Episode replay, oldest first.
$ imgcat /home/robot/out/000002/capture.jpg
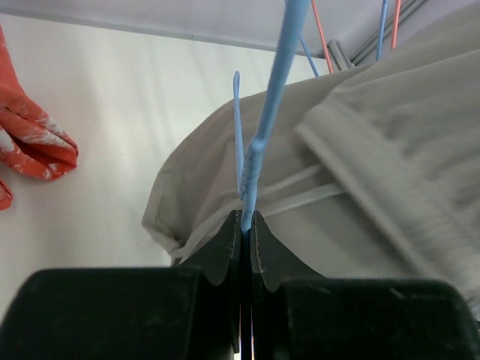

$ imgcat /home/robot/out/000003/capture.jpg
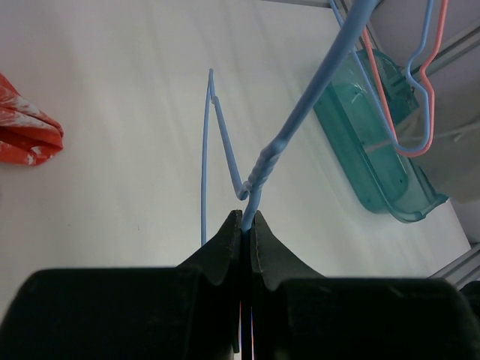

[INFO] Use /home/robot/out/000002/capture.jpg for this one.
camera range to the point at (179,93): 587 millimetres.
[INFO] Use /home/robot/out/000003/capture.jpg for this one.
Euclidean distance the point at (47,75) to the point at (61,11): 121 millimetres.
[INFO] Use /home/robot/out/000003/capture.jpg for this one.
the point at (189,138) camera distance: 485 millimetres.
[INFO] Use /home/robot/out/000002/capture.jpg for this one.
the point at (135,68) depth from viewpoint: 564 millimetres.
